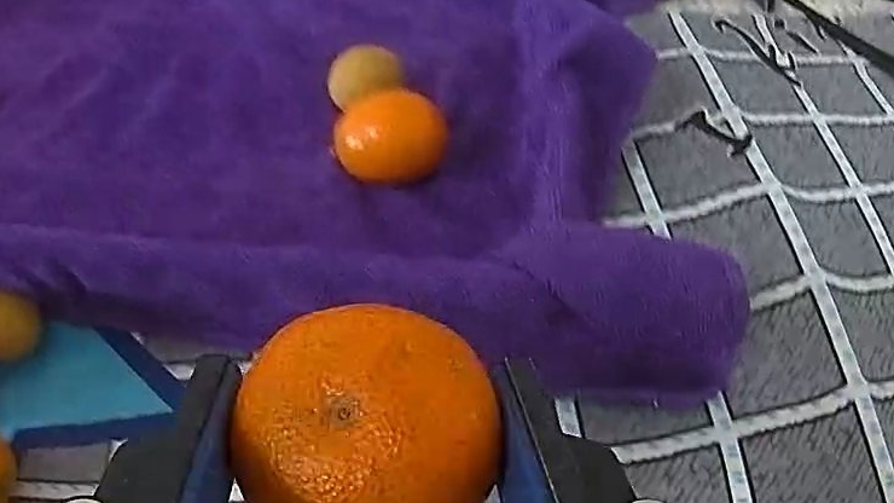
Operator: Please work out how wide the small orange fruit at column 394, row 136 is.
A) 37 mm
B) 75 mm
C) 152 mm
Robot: A)
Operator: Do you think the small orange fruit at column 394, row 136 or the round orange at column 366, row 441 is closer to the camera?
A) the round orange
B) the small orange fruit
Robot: A)
